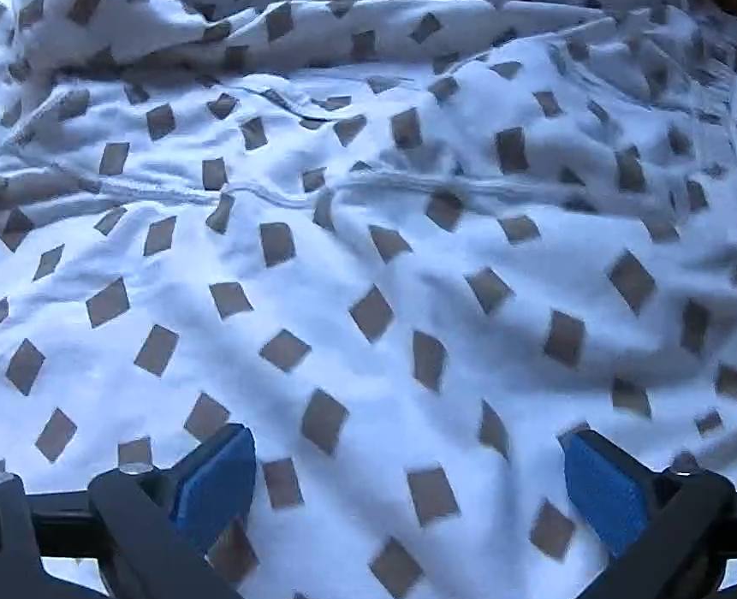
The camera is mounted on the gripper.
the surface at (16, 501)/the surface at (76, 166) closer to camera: the surface at (16, 501)
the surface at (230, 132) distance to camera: 20.4 centimetres
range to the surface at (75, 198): 18.9 centimetres
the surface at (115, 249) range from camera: 17.8 centimetres
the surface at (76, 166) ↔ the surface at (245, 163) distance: 6.0 centimetres
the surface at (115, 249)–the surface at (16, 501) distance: 11.1 centimetres
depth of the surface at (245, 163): 19.5 centimetres
